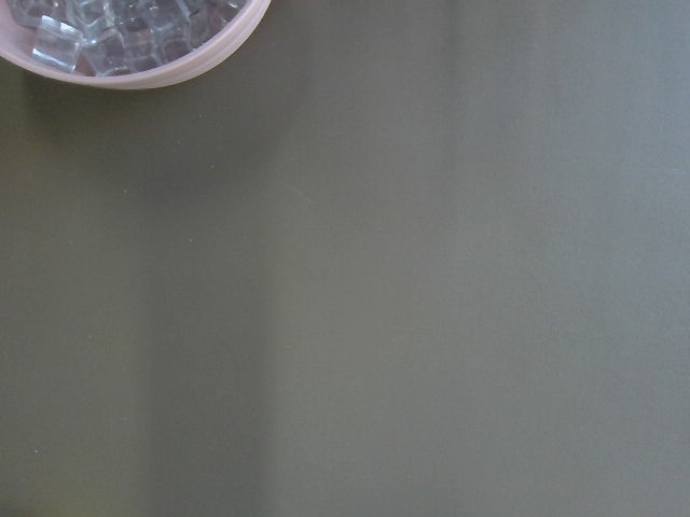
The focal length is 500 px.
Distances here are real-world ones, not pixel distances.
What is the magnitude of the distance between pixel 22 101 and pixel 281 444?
30.4 cm

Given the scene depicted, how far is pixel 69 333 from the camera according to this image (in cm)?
35.6

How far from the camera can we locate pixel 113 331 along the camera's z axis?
0.355 meters

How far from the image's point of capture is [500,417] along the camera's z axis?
353 millimetres

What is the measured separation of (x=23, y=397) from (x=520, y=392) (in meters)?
0.356

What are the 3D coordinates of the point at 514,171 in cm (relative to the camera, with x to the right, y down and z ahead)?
(11.6, -5.9, 34.5)

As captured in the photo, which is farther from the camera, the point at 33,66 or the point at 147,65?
the point at 147,65

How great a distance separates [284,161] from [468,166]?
5.04 inches

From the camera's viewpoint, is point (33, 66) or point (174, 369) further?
point (174, 369)

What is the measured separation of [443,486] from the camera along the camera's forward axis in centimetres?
35.6

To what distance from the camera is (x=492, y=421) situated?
35.4cm

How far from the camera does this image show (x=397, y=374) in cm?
35.3

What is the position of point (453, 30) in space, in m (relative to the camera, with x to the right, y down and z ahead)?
(0.073, -0.155, 0.341)

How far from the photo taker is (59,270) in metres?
0.354

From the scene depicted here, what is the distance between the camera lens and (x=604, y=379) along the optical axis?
35.1 centimetres

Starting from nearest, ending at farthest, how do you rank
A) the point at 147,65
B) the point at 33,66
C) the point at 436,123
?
the point at 33,66 → the point at 147,65 → the point at 436,123

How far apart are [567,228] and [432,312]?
11.0 centimetres

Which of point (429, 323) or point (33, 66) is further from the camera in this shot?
point (429, 323)

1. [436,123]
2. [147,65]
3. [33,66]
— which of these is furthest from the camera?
[436,123]

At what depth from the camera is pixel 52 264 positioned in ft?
1.160

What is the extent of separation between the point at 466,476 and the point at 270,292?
0.630 feet

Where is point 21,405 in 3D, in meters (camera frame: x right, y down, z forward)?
(-0.235, 0.108, 0.359)

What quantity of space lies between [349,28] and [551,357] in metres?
0.268
